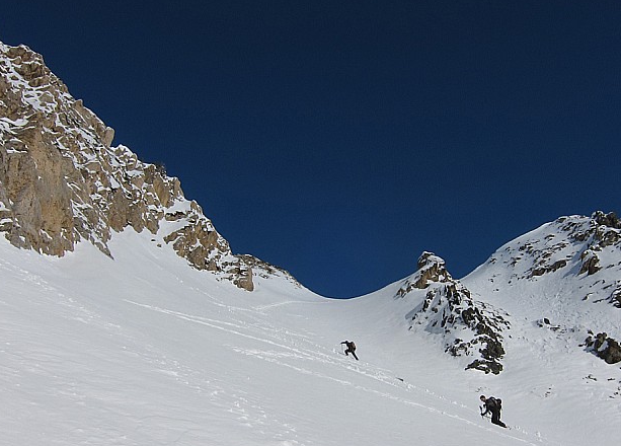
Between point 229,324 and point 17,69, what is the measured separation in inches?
1911

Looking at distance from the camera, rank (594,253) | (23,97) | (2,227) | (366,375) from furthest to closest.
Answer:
(594,253), (23,97), (2,227), (366,375)

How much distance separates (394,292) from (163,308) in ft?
120

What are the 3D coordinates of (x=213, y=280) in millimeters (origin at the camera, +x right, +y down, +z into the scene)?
(-12424, 7338, 61497)

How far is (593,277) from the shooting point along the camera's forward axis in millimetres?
59118

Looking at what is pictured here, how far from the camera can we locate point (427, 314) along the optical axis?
158 feet

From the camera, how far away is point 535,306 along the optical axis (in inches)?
2217

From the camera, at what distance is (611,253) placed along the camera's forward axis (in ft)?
210

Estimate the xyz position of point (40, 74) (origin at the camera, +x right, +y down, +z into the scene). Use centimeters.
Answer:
(-3376, -1858, 6024)

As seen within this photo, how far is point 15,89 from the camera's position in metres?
48.3

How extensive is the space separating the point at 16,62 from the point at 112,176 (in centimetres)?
1772

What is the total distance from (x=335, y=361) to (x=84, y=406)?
19.9 meters

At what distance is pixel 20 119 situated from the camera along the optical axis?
149 ft

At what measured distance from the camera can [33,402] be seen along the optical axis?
7150 millimetres

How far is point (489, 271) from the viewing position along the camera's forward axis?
78.3 meters

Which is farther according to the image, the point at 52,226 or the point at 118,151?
the point at 118,151

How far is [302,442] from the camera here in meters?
9.48

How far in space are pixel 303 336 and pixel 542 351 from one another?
20695 mm

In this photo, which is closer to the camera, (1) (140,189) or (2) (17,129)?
(2) (17,129)

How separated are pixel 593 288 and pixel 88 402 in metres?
61.4

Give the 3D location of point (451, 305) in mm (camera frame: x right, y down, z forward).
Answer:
(13878, 8117, 46183)

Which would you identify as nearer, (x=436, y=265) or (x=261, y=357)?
(x=261, y=357)

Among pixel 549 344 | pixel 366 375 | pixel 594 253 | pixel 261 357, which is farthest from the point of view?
pixel 594 253
